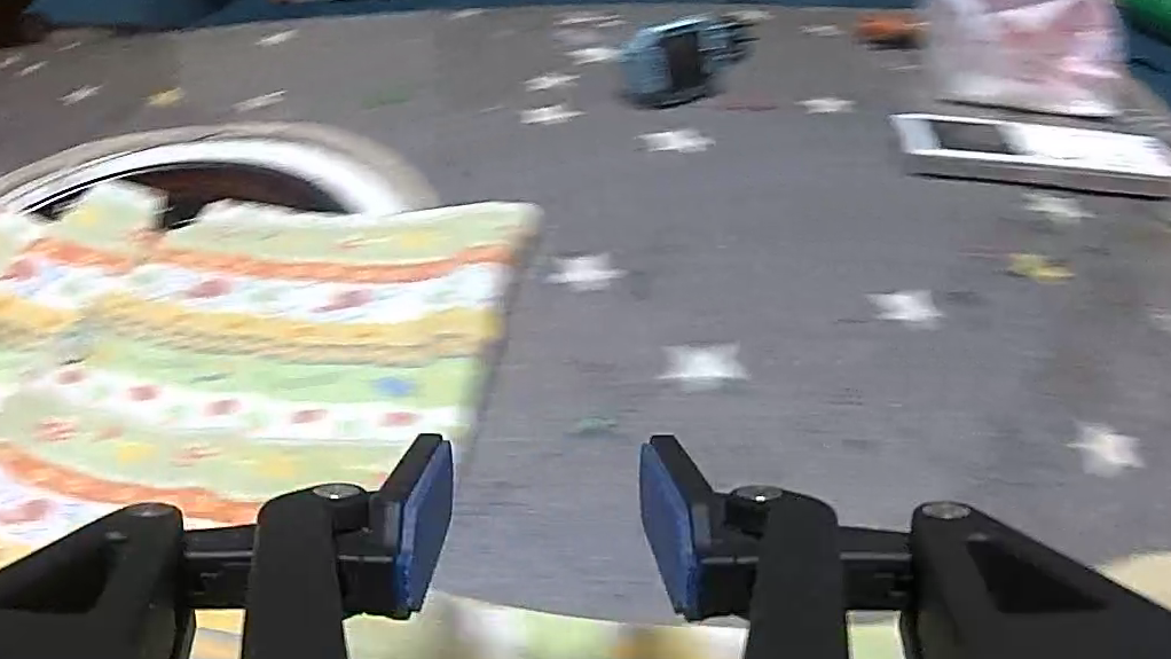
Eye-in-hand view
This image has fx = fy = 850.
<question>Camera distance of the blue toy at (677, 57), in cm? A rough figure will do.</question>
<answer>Roughly 45 centimeters</answer>
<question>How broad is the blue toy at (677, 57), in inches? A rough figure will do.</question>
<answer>Roughly 2 inches</answer>
